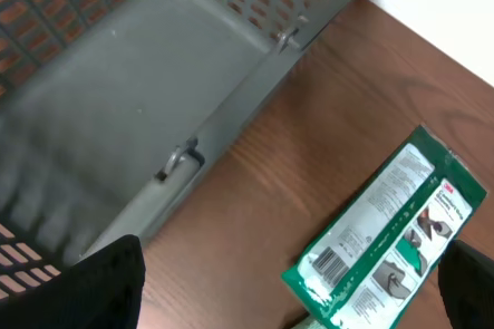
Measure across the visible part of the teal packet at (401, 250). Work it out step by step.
Real size: about 13.2 cm
Edge pixels: (350, 205), (429, 275)
Size in pixels = sqrt((429 - 350)^2 + (275 - 205)^2) = 106 px
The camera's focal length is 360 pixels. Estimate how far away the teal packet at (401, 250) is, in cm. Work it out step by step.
Distance = focal length * real size / size in pixels = 360 * 13.2 / 106 = 44.8 cm
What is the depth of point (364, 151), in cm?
51.3
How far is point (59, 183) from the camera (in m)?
0.416
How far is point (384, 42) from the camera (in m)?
0.580
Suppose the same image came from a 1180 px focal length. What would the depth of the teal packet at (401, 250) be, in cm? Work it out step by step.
Distance = focal length * real size / size in pixels = 1180 * 13.2 / 106 = 146.9 cm
